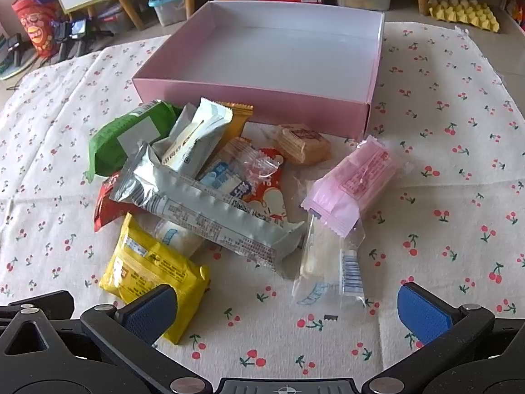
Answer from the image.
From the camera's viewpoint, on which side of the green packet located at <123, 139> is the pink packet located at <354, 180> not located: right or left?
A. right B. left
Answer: B.
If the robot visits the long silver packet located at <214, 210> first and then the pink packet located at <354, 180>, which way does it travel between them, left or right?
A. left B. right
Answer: B.
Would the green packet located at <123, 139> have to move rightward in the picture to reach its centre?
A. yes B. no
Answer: A.
